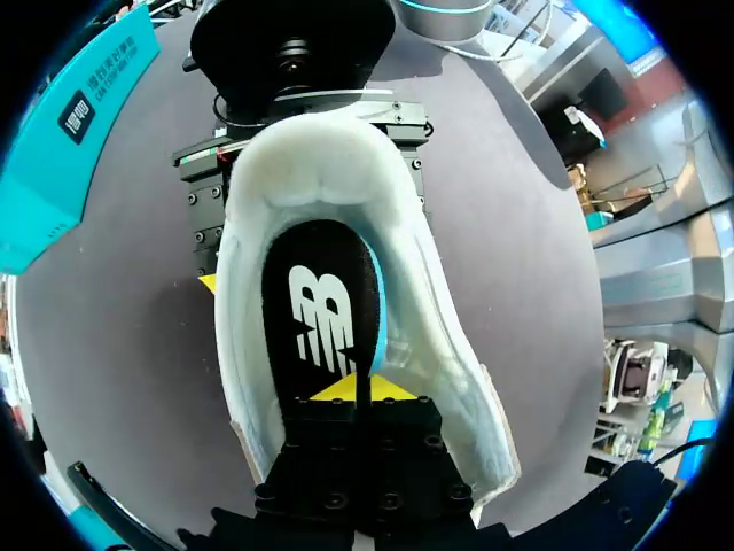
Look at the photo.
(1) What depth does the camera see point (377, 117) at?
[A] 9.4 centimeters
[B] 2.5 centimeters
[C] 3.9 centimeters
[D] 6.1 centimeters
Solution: [A]
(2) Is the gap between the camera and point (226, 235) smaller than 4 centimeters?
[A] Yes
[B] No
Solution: [B]
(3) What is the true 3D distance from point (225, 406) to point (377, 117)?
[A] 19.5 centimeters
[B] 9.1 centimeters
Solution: [A]
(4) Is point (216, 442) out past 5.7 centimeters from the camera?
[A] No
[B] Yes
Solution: [B]
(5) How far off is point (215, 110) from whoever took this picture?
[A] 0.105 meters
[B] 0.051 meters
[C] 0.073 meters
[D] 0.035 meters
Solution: [C]
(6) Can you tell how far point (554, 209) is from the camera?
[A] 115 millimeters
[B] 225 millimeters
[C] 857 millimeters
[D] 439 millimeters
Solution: [B]
